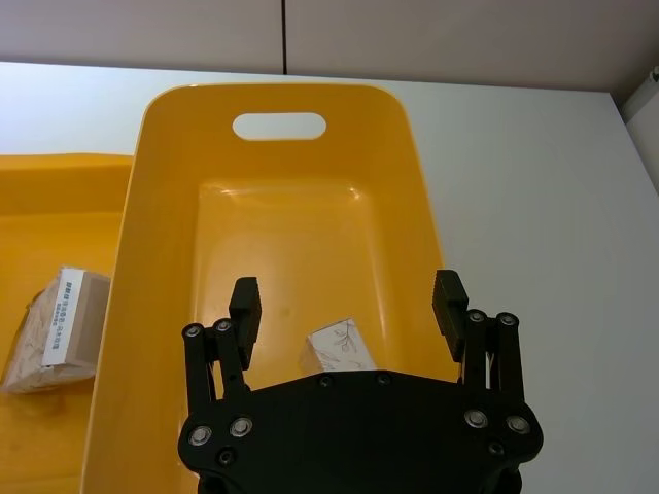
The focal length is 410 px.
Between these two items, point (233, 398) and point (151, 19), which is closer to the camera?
point (233, 398)

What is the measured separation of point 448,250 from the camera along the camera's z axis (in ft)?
1.32

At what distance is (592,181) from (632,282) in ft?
0.41

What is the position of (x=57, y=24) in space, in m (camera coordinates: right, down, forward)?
(-0.321, -0.261, 0.469)

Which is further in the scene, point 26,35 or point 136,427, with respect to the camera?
point 26,35

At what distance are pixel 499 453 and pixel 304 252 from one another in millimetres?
294

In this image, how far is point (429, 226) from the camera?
27.4 cm

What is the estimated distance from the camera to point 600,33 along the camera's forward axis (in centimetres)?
44.9

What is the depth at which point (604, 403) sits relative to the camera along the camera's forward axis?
13.77 inches

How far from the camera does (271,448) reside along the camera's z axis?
0.342ft

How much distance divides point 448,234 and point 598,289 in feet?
0.52

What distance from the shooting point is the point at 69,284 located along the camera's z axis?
24.9cm

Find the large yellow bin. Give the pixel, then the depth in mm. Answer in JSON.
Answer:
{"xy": [165, 206], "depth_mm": 328}

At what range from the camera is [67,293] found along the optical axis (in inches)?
9.69

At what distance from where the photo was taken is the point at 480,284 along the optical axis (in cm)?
38.8

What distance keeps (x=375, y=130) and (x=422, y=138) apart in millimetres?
130

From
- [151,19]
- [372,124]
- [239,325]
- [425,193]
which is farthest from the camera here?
[151,19]

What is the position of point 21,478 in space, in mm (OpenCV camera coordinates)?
(-224, 167, 290)
